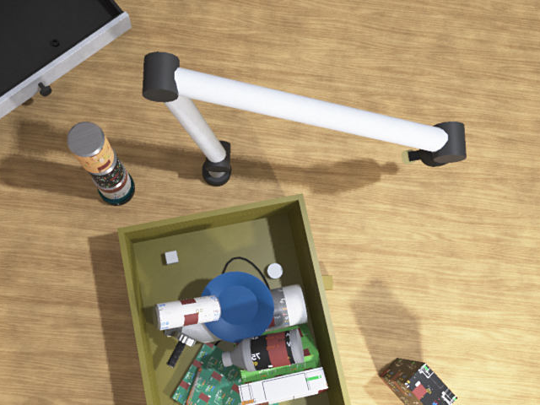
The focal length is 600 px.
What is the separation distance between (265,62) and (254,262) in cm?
51.2

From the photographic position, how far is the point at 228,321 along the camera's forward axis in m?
1.285

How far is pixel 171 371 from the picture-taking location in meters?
1.344

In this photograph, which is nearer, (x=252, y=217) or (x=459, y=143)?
(x=459, y=143)

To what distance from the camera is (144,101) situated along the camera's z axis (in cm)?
146.6

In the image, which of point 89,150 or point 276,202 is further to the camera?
point 276,202

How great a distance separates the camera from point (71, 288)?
1.357 metres

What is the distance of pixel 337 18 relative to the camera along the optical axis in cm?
157.0

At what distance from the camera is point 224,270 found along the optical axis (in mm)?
1398

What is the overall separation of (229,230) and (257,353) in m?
0.328

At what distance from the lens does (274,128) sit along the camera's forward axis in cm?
149.0

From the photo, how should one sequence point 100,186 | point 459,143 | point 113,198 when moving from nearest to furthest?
1. point 459,143
2. point 100,186
3. point 113,198

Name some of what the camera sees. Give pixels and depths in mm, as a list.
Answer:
- bottle (267, 351): 1207 mm
- bolt (180, 347): 1250 mm
- box (283, 387): 1250 mm

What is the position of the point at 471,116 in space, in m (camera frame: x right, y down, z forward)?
(0.518, -0.221, 1.558)

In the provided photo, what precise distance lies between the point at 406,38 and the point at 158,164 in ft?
2.390

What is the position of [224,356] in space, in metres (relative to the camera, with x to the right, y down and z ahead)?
(-0.096, 0.321, 1.240)

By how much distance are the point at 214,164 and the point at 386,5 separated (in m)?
0.691

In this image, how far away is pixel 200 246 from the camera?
140.7 centimetres
